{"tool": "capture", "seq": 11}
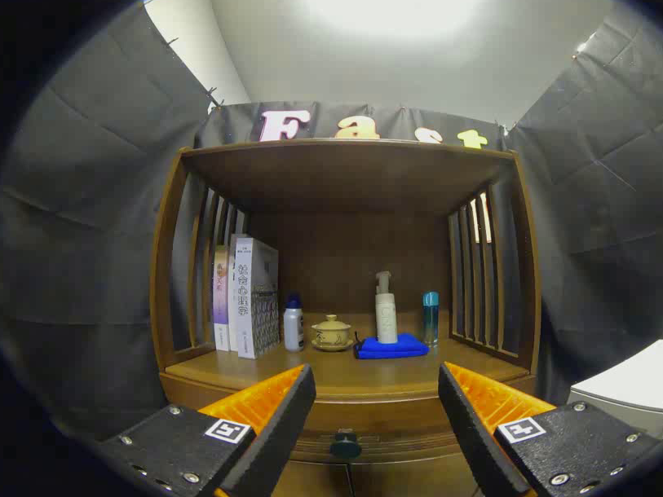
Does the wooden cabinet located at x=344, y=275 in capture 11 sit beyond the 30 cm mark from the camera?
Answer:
Yes.
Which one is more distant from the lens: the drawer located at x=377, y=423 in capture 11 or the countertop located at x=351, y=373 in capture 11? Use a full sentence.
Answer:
In terms of distance to the camera, between the drawer located at x=377, y=423 in capture 11 and the countertop located at x=351, y=373 in capture 11 the larger belongs to the countertop.
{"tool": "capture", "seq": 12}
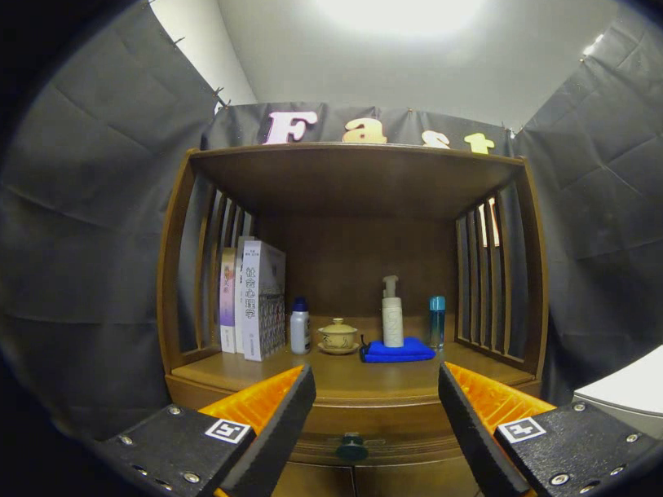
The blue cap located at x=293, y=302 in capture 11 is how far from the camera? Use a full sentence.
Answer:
The distance between the lens and the blue cap located at x=293, y=302 in capture 11 is 52.0 cm.
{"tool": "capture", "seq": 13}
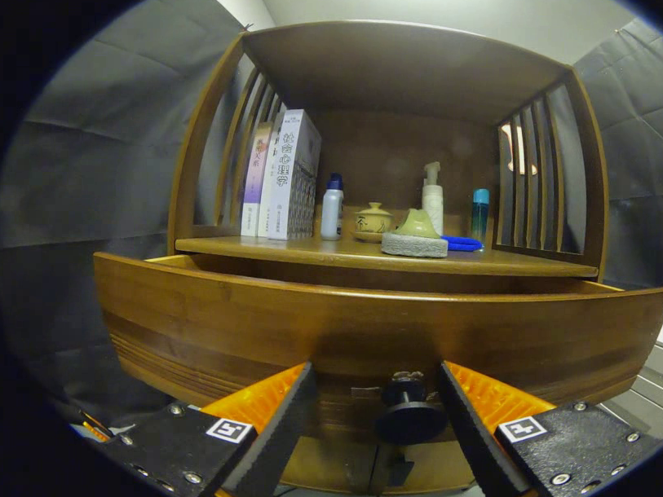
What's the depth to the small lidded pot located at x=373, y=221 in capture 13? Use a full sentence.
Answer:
The small lidded pot located at x=373, y=221 in capture 13 lies at roughly 46.7 cm from the camera.
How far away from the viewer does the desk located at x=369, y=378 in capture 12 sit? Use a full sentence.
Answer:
By my estimate, the desk located at x=369, y=378 in capture 12 is 36.4 cm from the camera.
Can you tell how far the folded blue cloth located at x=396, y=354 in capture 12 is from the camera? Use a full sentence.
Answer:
The z-distance from the camera to the folded blue cloth located at x=396, y=354 in capture 12 is 44.5 cm.
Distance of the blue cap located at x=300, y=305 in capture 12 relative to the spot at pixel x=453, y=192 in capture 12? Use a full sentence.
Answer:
The distance separating the spot at pixel x=453, y=192 in capture 12 and the blue cap located at x=300, y=305 in capture 12 is roughly 39.7 cm.
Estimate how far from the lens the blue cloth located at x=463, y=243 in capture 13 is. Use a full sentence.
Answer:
The camera is separated from the blue cloth located at x=463, y=243 in capture 13 by 41.2 cm.
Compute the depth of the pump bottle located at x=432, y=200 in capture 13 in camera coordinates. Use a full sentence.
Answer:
Relative to the camera, the pump bottle located at x=432, y=200 in capture 13 sits at a depth of 48.8 cm.
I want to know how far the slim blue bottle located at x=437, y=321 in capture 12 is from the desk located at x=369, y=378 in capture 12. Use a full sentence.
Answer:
The vector from the slim blue bottle located at x=437, y=321 in capture 12 to the desk located at x=369, y=378 in capture 12 has a length of 23.9 cm.
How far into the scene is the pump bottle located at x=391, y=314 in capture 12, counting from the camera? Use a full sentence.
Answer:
The camera sees the pump bottle located at x=391, y=314 in capture 12 at a depth of 54.0 cm.
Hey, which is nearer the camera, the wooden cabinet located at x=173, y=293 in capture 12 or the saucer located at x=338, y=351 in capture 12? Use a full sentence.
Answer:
In the depth comparison of the wooden cabinet located at x=173, y=293 in capture 12 and the saucer located at x=338, y=351 in capture 12, the closer one is the wooden cabinet.
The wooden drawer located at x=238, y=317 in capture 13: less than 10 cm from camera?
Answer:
No.
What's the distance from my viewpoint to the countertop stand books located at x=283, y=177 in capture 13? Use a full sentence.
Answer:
The countertop stand books located at x=283, y=177 in capture 13 has a depth from the camera of 39.6 cm.
